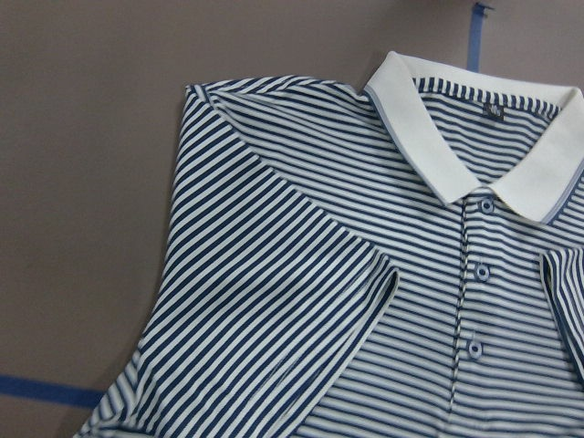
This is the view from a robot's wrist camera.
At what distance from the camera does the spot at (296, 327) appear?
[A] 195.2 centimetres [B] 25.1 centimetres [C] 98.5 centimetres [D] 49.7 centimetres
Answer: B
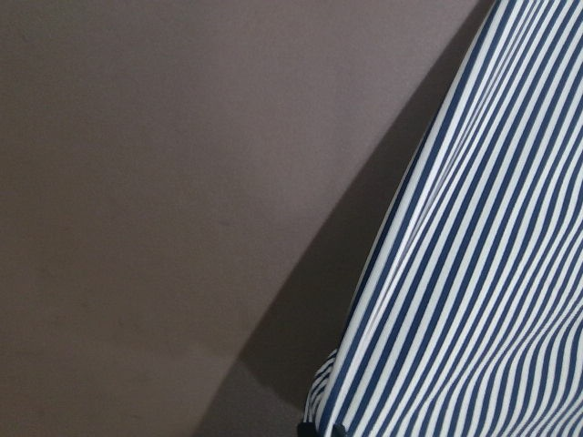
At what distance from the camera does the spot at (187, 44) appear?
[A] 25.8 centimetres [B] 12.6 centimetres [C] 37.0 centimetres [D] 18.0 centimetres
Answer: D
